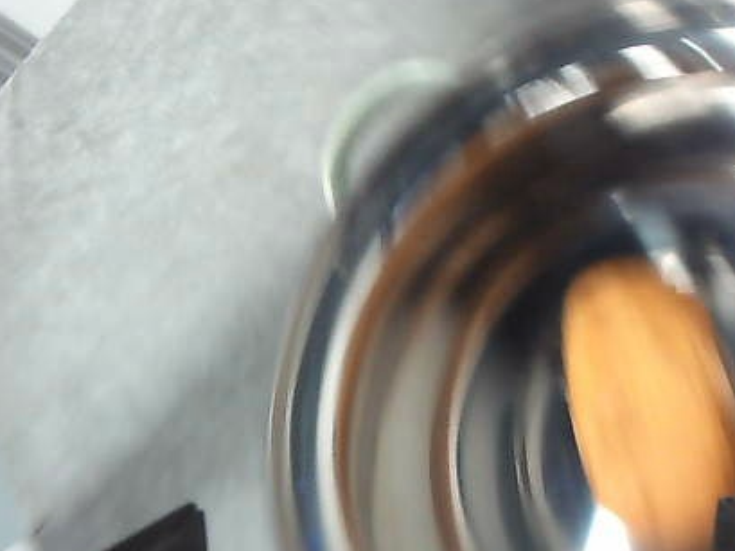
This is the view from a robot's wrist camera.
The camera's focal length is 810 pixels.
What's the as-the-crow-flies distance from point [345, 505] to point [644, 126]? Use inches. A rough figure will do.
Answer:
6
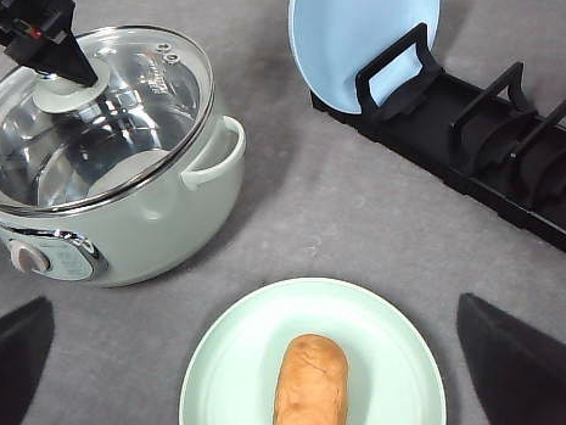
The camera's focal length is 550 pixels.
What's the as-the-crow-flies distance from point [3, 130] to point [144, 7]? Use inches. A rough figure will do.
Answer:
15
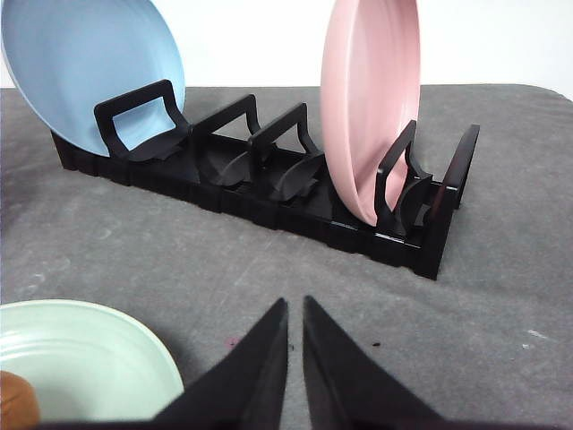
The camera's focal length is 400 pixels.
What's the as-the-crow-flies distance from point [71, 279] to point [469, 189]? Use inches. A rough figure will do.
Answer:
14
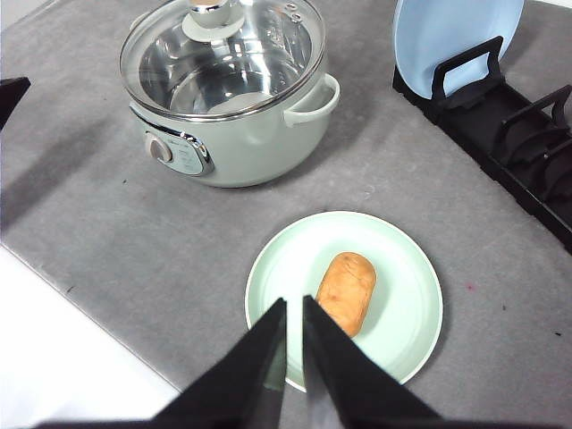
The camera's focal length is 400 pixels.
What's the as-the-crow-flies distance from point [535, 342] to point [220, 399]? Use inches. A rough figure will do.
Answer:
17
